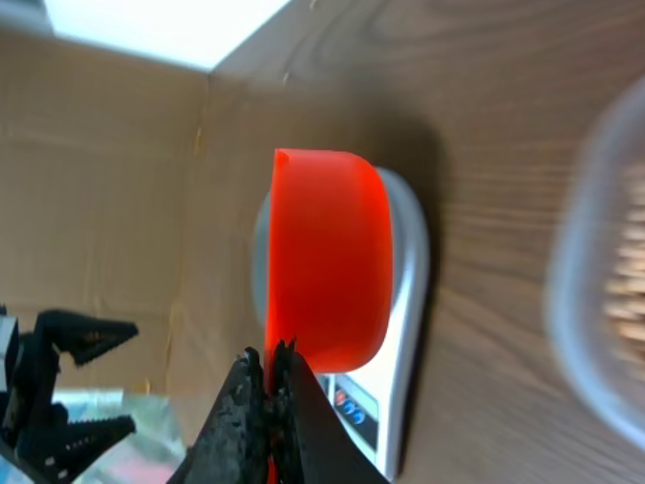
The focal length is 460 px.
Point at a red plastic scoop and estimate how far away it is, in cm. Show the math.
Pixel: (331, 223)
Opposite edges: (270, 259), (392, 264)
Apparent size = √((392 − 270)² + (264 − 259)²) = 122 px
Physical size ≈ 3.1 cm
Distance from the camera = focal length × physical size ÷ apparent size = 460 × 3.1 ÷ 122 = 11.7 cm
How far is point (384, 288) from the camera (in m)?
0.111
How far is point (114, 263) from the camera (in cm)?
109.1
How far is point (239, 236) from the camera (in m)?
0.723
